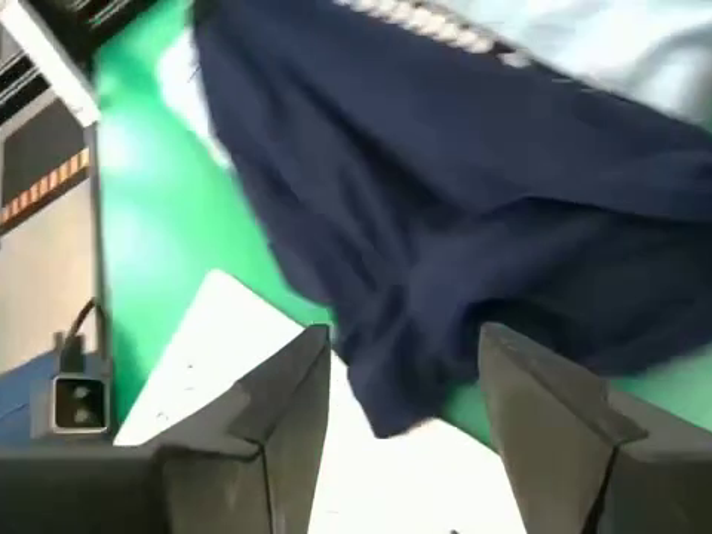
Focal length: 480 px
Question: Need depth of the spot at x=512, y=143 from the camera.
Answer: 20.2 centimetres.

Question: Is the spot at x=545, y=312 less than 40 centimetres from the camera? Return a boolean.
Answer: True

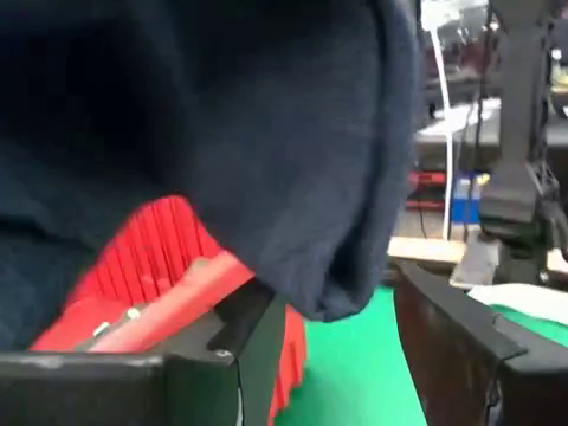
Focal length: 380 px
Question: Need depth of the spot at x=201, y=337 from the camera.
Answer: 6.5 centimetres.

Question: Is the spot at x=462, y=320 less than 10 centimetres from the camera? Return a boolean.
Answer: True

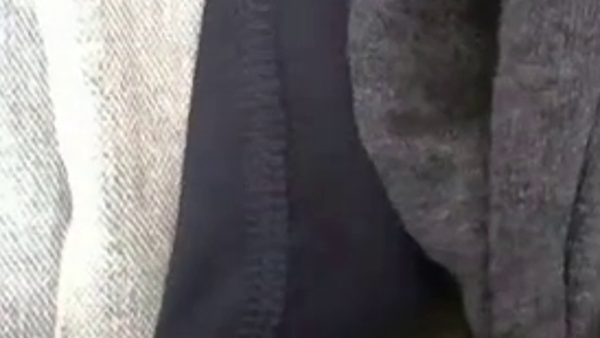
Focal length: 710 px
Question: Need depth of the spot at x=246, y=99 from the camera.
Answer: 10.3 centimetres.

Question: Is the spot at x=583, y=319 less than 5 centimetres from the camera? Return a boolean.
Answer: False

